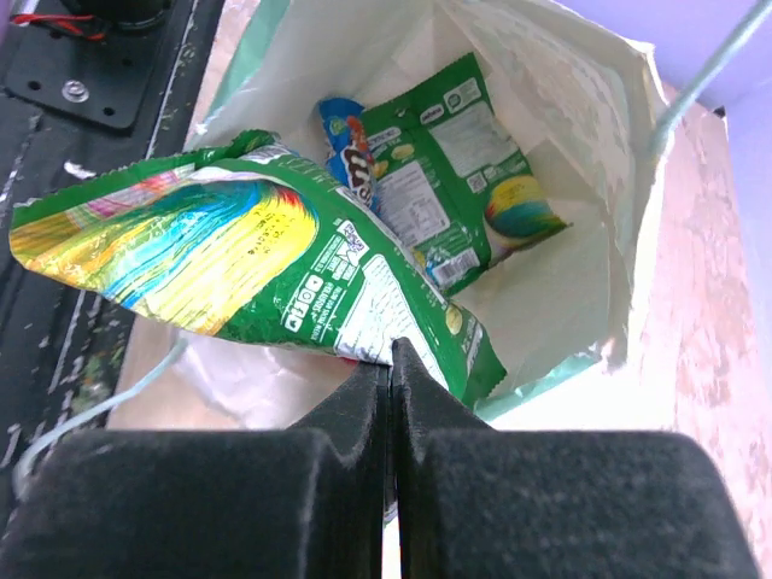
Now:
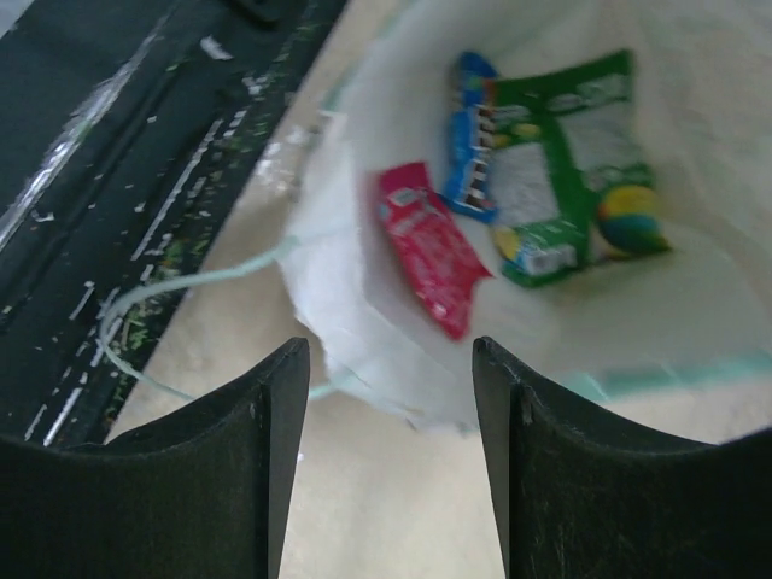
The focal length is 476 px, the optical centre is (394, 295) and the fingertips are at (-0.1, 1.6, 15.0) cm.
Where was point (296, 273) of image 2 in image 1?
[196, 366]
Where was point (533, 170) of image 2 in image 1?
[417, 188]
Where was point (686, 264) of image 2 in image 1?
[581, 235]
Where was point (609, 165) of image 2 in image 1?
[486, 164]
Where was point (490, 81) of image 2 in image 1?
[354, 118]
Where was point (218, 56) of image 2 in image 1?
[84, 175]
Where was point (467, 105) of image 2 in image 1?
[338, 149]
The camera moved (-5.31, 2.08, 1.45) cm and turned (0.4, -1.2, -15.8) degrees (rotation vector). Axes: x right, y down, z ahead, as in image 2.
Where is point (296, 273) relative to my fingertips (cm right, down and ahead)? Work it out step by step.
Same point in image 1: (196, 366)
Lens distortion: small
With the camera's turn undone = (196, 366) rotated by (-0.4, 1.2, 15.8) degrees = (195, 314)
Disparity in x = 195 - 296 = -101 px
Pixels from centre = 195 - 394 = -199 px
Depth = (focal length × move right - pixels from centre × move ahead) / disparity = (476 × (-5.31) - (-199) × 1.45) / (-101) = (-2527.56 - (-288.55)) / (-101) = -2239.01 / (-101) = 22.2 cm
Right of the camera = (x - centre x) × depth / focal length = (296 - 394) × 22.2 / 476 = -4.6 cm
Down from the camera = (y - centre y) × depth / focal length = (273 - 295) × 22.2 / 476 = -1.0 cm
From the fingertips = (right, down, depth) - fingertips = (-4.6, -1.0, 22.2) - (-0.1, 1.6, 15.0) = (-4.5, -2.6, 7.2) cm
Between the fingers? no
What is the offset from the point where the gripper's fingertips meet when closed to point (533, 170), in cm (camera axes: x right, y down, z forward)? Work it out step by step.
Same point in image 1: (417, 188)
Lens distortion: small
With the camera's turn undone = (417, 188) rotated by (-0.4, 1.2, 15.8) degrees = (455, 203)
Disparity in x = 455 - 533 = -78 px
Pixels from centre = 455 - 394 = 61 px
Depth = (focal length × move right - pixels from centre × move ahead) / disparity = (476 × (-5.31) - 61 × 1.45) / (-78) = (-2527.56 - 88.45) / (-78) = -2616.01 / (-78) = 33.5 cm
Right of the camera = (x - centre x) × depth / focal length = (533 - 394) × 33.5 / 476 = 9.8 cm
Down from the camera = (y - centre y) × depth / focal length = (170 - 295) × 33.5 / 476 = -8.8 cm
From the fingertips = (right, down, depth) - fingertips = (9.8, -8.8, 33.5) - (-0.1, 1.6, 15.0) = (9.9, -10.4, 18.5) cm
Between the fingers? no
